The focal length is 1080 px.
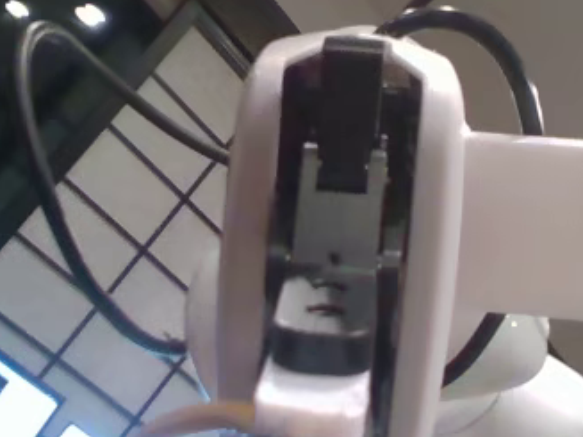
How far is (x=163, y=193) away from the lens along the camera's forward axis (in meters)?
2.890

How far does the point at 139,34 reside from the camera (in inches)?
126.22

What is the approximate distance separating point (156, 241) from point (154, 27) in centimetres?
71.0

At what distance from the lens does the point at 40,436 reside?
7.742ft

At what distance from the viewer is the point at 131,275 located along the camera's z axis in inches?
111.73

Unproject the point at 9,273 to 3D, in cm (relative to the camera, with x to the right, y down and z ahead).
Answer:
(-66.7, 13.1, 259.7)

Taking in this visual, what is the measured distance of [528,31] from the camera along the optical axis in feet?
9.201

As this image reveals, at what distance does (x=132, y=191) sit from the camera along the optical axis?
2845mm

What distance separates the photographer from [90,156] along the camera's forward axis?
278.1cm

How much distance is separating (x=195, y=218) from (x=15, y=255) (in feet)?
1.726

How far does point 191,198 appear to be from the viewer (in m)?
2.911

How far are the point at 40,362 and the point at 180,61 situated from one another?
92.3 cm

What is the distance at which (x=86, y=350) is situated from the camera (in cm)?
268.3

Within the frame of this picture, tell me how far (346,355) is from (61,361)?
2586 mm

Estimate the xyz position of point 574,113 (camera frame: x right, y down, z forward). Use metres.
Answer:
(0.769, -0.285, 2.947)

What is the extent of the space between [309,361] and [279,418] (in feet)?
0.038

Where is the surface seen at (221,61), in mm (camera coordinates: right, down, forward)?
(-194, -438, 3051)
